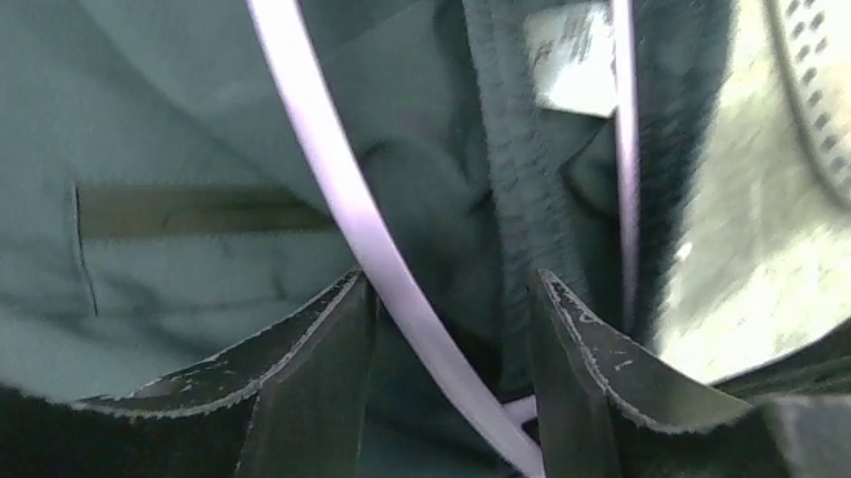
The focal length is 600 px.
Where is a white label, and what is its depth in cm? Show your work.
Location: (567, 37)
Endpoints: (565, 6), (578, 112)
Span in the image = √((578 - 565)² + (112 - 6)²) = 107 px
True span ≈ 3.5 cm
Distance from the camera = focal length × true span / span in the image = 600 × 3.5 / 107 = 19.6 cm
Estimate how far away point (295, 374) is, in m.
0.083
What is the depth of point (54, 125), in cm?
15.6
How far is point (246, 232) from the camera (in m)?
0.180
